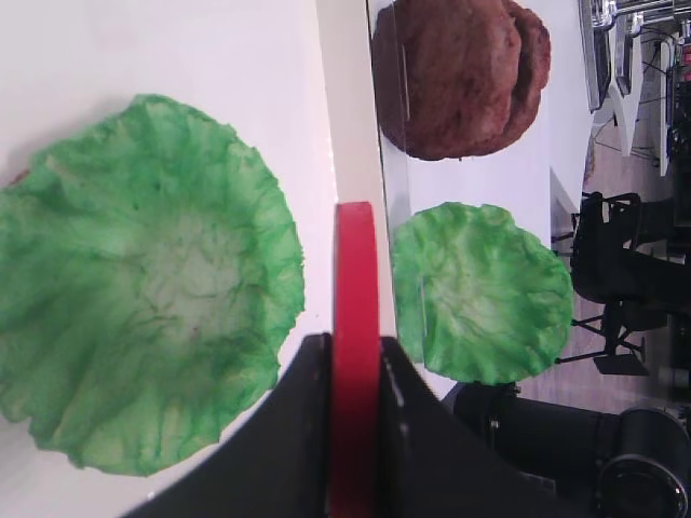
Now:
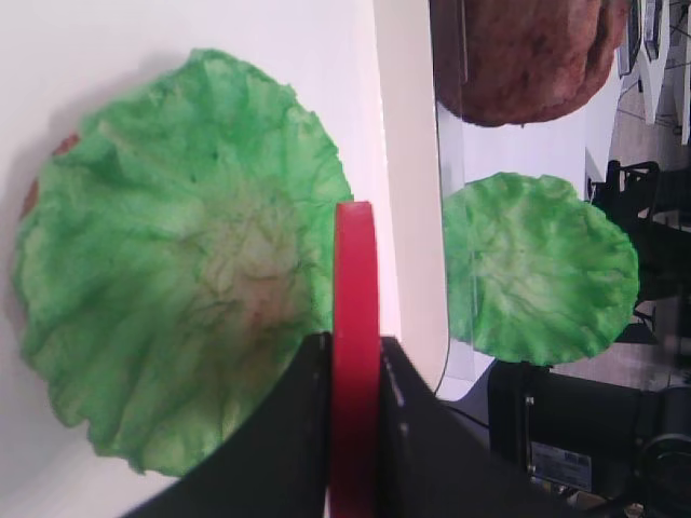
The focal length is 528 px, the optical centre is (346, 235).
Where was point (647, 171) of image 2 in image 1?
[629, 202]
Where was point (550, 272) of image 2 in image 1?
[494, 295]
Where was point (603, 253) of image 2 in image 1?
[540, 276]
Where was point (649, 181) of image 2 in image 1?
[631, 212]
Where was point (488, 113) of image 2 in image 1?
[429, 148]
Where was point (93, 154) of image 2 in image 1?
[39, 185]
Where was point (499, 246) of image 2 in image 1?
[448, 271]
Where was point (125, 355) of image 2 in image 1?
[68, 361]
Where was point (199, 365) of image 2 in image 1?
[139, 373]
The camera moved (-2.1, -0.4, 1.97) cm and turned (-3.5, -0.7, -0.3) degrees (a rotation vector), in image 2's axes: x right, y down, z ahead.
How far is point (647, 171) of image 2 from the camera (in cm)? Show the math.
In image 1: (629, 202)
Lens distortion: small
With the camera's turn undone = (629, 202) rotated by (3.5, 0.7, 0.3) degrees = (639, 171)
Disparity in x = 639 - 647 = -8 px, too small to triangulate
Depth by eye ≈ 243.8 cm
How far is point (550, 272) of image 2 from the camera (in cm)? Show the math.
In image 1: (494, 295)
Lens distortion: small
With the camera's turn undone = (494, 295) rotated by (3.5, 0.7, 0.3) degrees = (500, 263)
Disparity in x = 500 - 550 = -50 px
Pixels from centre = 500 - 346 = 154 px
Depth = (focal length · move right - pixels from centre · move ahead) / disparity = (528 · (-2.1) - 154 · 1.97) / (-50) = (-1108.8 - 303.38) / (-50) = -1412.18 / (-50) = 28.2 cm
